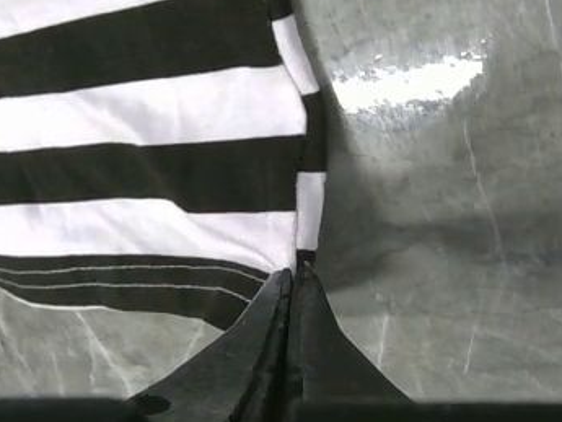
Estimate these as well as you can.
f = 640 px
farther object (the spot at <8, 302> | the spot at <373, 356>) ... the spot at <8, 302>
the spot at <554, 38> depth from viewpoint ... 5 inches
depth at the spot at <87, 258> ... 9 inches
